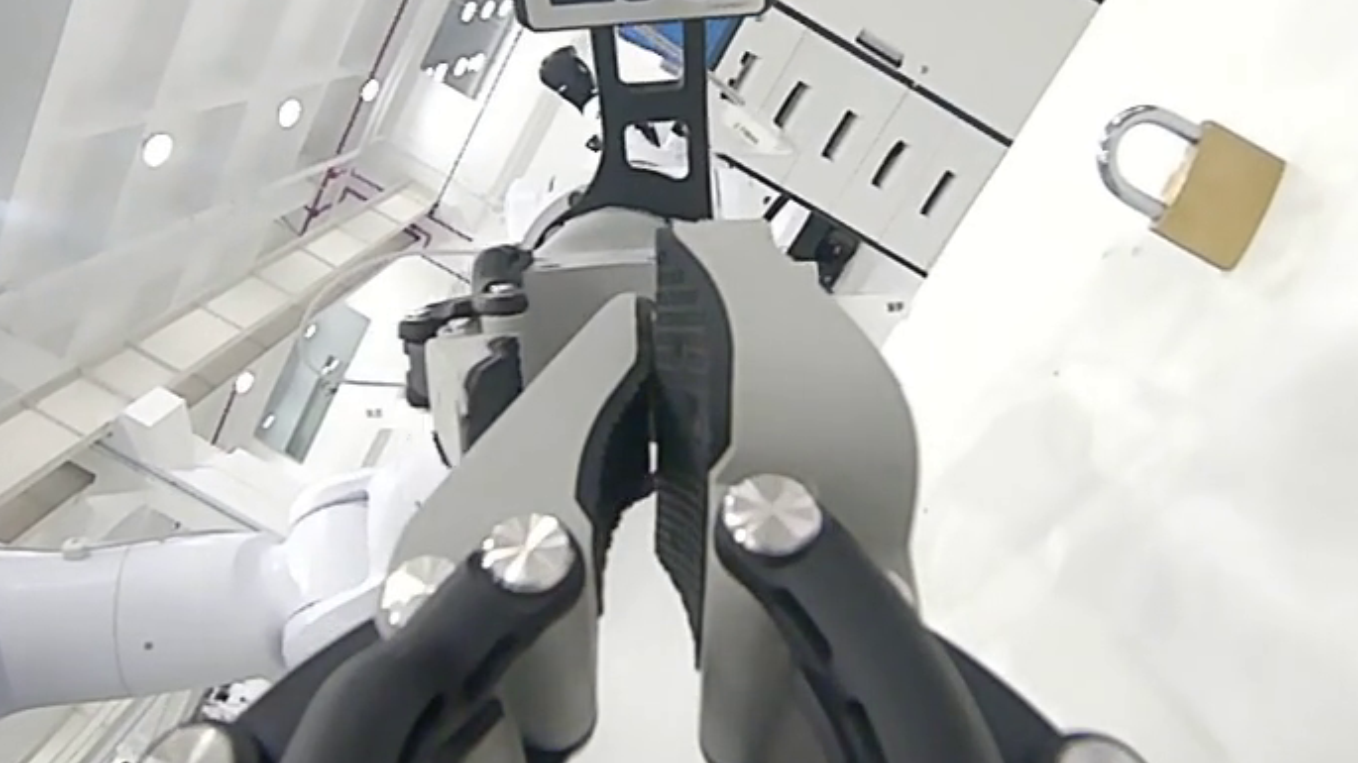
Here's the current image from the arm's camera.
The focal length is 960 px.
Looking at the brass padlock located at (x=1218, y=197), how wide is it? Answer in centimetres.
3.9
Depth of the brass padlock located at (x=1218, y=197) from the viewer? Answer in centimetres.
31.1
